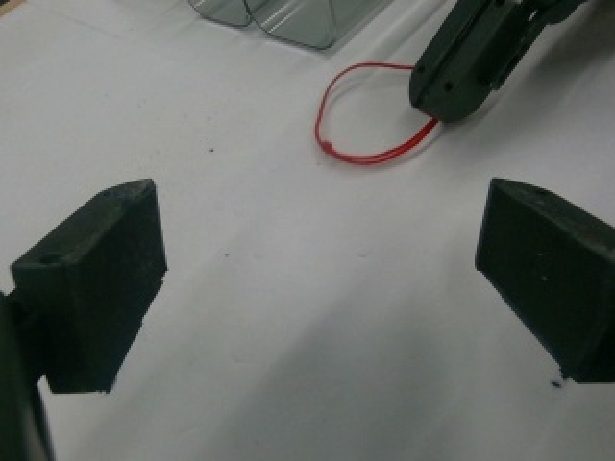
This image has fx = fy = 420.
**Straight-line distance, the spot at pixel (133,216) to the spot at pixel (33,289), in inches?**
~1.0 inches

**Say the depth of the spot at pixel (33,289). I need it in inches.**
Close to 2.6 inches.

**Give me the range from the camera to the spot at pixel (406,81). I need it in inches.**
The depth is 7.0 inches.

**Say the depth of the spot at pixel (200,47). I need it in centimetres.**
Roughly 23.6 centimetres.

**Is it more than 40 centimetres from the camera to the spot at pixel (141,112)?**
no

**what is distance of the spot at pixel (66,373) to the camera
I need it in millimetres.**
It's roughly 72 millimetres from the lens.

